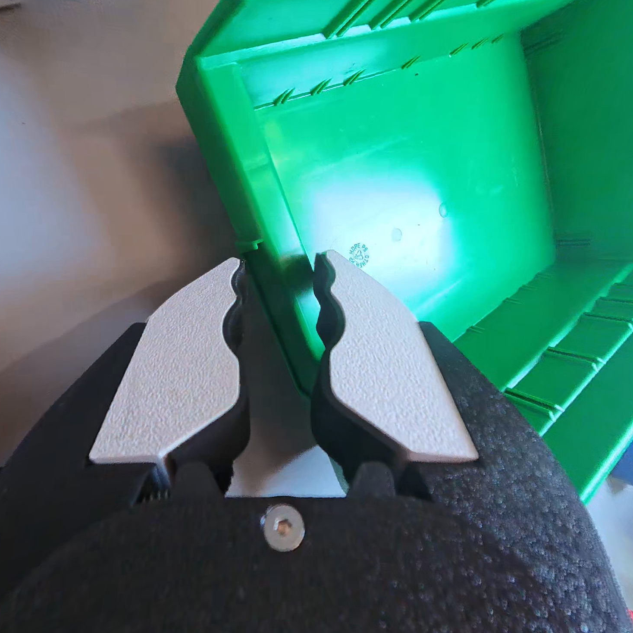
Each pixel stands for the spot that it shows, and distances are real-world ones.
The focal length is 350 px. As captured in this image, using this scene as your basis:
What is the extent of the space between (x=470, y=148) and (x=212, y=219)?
185mm

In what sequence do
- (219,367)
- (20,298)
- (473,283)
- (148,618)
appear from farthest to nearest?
(473,283), (20,298), (219,367), (148,618)

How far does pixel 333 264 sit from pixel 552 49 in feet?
0.892

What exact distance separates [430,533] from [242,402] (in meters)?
0.041

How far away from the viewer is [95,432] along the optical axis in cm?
6.5

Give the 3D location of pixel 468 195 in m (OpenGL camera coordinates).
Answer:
(0.103, 0.085, -0.242)

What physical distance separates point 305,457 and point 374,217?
0.144m

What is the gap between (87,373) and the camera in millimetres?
75

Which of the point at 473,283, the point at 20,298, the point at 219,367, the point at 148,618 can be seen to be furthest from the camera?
the point at 473,283

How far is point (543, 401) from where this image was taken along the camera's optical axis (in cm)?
19.6

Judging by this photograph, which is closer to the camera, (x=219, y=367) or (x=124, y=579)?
(x=124, y=579)

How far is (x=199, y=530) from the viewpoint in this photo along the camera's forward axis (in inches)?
2.01

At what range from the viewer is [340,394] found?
0.077 m

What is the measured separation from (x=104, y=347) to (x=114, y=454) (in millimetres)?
98

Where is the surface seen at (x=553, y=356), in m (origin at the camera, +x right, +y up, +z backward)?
(0.139, -0.022, -0.224)

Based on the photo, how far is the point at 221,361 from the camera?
82mm

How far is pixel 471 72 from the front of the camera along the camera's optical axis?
22.6 centimetres

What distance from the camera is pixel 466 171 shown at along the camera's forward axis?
23.7 centimetres

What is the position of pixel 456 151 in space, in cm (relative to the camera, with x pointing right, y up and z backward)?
(9.1, 11.0, -22.9)

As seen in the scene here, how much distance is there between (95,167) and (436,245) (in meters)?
0.197

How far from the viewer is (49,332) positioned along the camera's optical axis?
131 millimetres

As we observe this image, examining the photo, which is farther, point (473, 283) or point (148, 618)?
point (473, 283)
